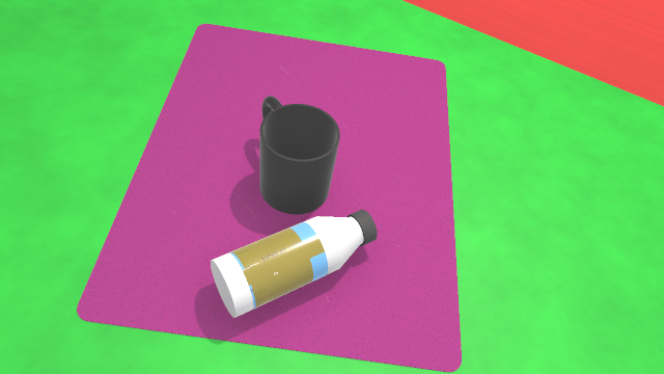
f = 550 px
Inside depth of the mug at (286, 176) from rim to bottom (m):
0.075
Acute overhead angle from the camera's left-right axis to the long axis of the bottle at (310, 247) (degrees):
31
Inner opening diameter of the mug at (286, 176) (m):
0.065
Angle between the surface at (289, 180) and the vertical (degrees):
1
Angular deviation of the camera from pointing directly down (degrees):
39
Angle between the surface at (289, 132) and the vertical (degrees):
1
